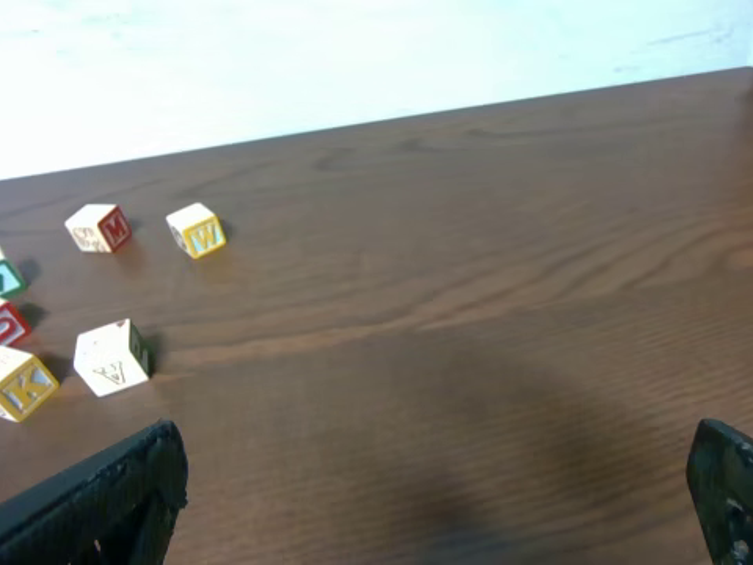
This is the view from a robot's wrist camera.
Input: For alignment with the block located at (193, 222), would you move the gripper left or right?
Output: left
Input: What distance is the red-faced cube located at (99, 229) from the robot's fingertips? (in mm) No need to be exact. Number only.
Output: 427
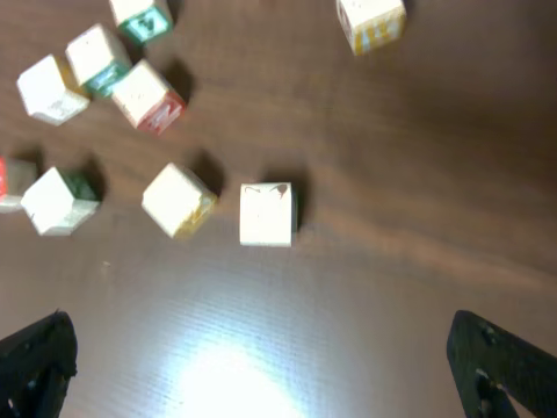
Input: For alignment with the red-faced cube located at (1, 178), would you move the gripper left or right?
Output: left
Input: What distance is the cream block located at (53, 96) from the robot's fingertips? (in mm) No need to be exact. Number only.
Output: 240
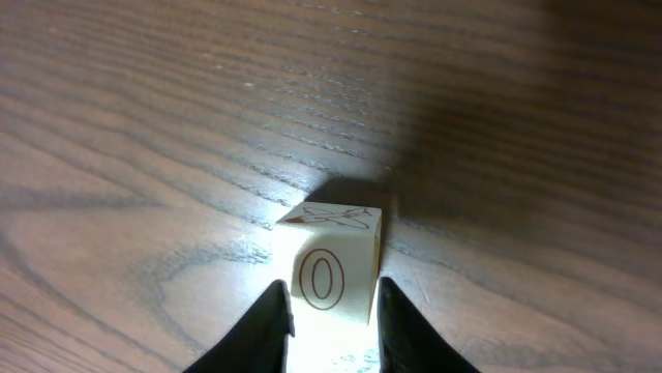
Input: What distance is the block from the robot's fingertips? (in mm) No need to be exact. Number only.
Output: 21
